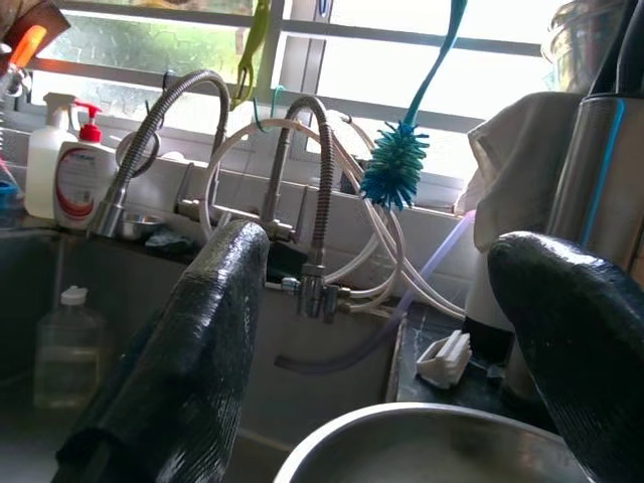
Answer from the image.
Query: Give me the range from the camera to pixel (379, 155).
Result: The camera is 406 mm from pixel (379, 155).
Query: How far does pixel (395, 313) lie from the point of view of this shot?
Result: I'd say 484 mm.
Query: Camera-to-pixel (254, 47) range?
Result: Close to 576 mm.
